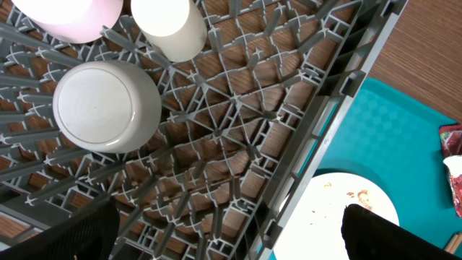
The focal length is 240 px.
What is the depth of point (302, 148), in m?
0.293
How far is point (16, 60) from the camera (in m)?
0.326
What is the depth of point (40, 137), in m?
0.301
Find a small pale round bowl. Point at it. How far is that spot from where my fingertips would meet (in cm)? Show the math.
Where the fingertips would meet: at (229, 213), depth ≈ 9.5 cm
Small pale round bowl: at (106, 97), depth ≈ 25.0 cm
Ahead = object depth − fingertip depth = 25.0 − 9.5 = 15.5 cm
Right of the fingertips ≈ -13.3 cm
Down from the fingertips ≈ -6.9 cm
Total distance = √(ahead² + right² + down²) = √(15.5² + (-13.3)² + (-6.9)²) = 21.6 cm
